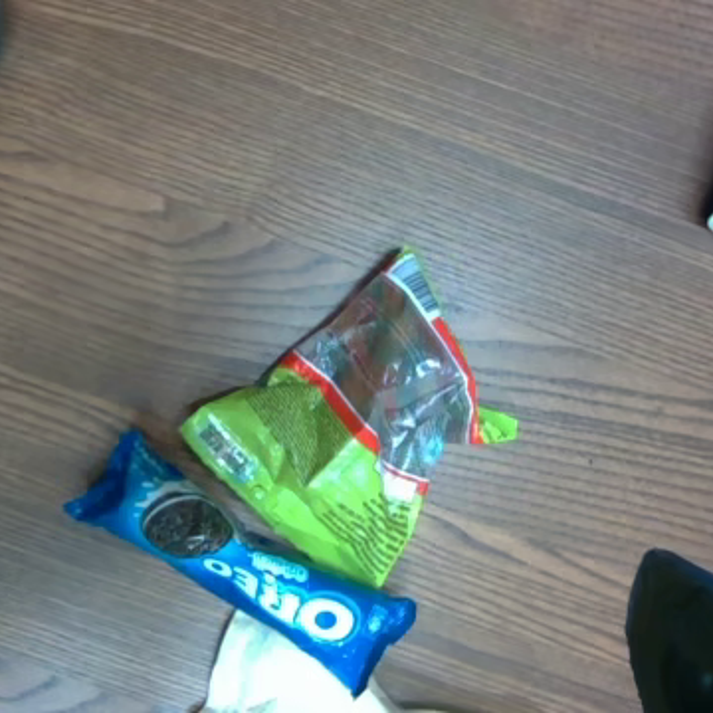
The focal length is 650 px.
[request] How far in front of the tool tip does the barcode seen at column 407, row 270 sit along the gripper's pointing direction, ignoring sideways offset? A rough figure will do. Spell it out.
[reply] Twenty-seven centimetres.
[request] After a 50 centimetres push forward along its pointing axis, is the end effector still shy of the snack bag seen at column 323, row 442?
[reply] No.
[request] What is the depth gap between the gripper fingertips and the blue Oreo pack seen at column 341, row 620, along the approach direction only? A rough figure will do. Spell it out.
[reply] Seventeen centimetres.
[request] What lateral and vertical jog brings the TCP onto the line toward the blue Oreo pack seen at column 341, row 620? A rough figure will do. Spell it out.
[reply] Right three centimetres / down twenty centimetres.
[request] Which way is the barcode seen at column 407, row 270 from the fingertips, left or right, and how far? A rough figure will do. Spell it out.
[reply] Right seven centimetres.
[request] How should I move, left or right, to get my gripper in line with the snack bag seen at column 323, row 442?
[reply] Right.
